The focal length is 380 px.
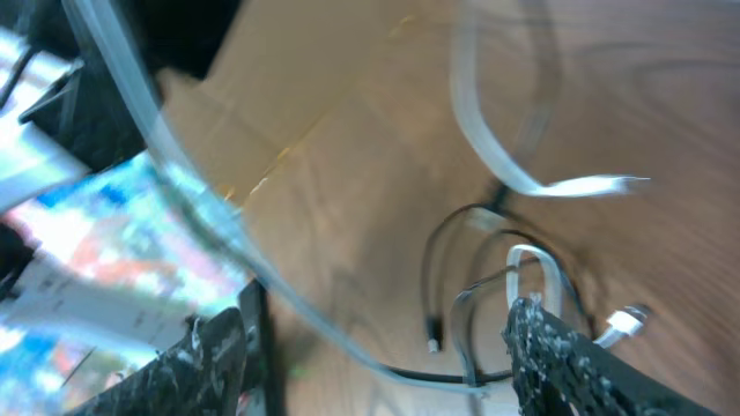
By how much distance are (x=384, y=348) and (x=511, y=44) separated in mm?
496

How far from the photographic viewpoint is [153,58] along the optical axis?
6.15 inches

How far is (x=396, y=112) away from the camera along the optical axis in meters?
0.728

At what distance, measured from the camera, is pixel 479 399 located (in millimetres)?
361

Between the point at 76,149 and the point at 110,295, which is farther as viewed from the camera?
the point at 110,295

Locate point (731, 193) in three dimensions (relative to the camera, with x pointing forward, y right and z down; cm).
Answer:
(30.5, 29.9, -1.1)

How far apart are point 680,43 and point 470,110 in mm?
254

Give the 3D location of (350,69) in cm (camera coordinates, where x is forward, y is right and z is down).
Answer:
(93.5, -3.9, -34.1)

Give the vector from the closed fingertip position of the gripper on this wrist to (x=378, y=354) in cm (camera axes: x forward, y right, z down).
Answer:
(37.8, 1.5, 15.2)

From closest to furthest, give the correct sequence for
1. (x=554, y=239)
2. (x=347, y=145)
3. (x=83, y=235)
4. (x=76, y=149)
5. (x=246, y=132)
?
(x=76, y=149), (x=554, y=239), (x=347, y=145), (x=246, y=132), (x=83, y=235)

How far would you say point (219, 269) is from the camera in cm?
120.5

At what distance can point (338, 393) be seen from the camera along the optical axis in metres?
0.485

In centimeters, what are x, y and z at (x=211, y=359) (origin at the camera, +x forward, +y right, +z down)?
(7.0, -2.9, 2.9)

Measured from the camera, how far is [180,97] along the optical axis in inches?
34.09

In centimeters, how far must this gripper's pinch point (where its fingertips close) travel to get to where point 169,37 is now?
15.1

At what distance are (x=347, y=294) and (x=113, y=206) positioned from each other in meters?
0.880

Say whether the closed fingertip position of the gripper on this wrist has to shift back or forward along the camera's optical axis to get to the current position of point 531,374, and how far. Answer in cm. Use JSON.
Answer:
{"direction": "back", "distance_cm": 3.0}

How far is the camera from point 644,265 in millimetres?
322

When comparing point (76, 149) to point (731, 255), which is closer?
point (76, 149)

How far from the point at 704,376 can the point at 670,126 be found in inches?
9.04

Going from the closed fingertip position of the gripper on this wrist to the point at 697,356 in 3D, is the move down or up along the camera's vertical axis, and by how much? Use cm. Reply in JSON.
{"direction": "down", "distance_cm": 7.5}

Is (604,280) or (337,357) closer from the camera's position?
(604,280)

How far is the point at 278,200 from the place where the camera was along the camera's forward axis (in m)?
0.898

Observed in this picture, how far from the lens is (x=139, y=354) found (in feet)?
1.467

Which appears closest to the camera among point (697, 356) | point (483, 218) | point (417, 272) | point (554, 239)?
point (697, 356)

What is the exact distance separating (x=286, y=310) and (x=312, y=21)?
0.635 m

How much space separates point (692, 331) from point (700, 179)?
0.440 ft
